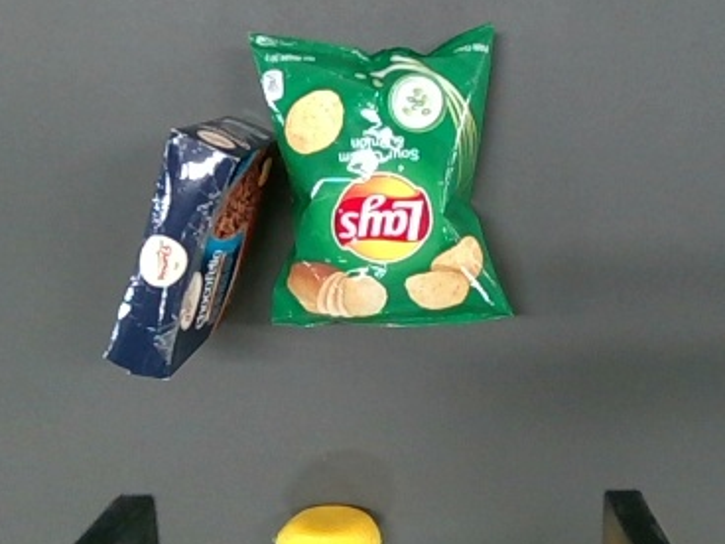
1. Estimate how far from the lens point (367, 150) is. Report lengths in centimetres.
That's 48.6 centimetres.
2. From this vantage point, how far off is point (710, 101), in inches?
I'd estimate 19.9 inches.
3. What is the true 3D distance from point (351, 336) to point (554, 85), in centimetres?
roughly 23.4 centimetres
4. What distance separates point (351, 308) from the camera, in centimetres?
Close to 51.5 centimetres.
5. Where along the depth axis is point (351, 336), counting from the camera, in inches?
Close to 22.8 inches.
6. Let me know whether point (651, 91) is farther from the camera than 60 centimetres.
No
